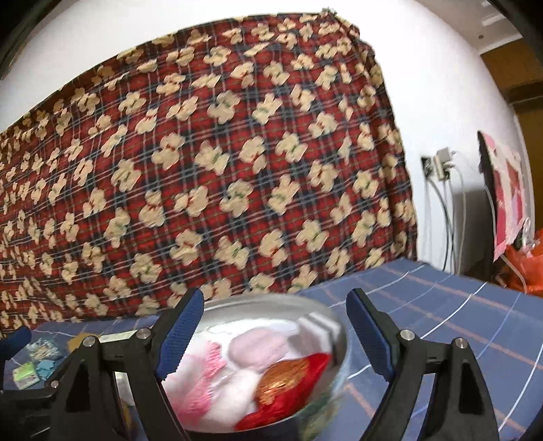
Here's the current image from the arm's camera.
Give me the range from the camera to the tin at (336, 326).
0.201 m.

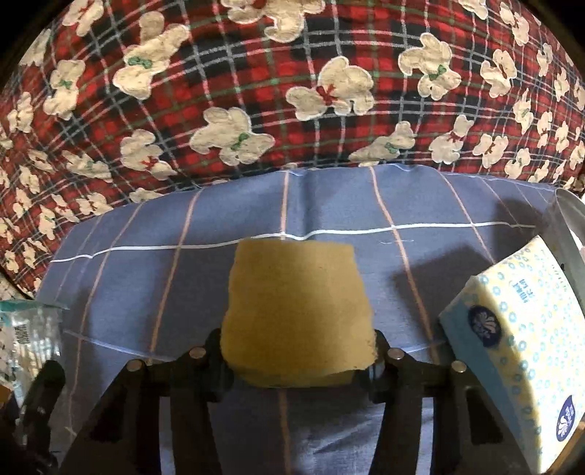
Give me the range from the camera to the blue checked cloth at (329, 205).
0.188 m.

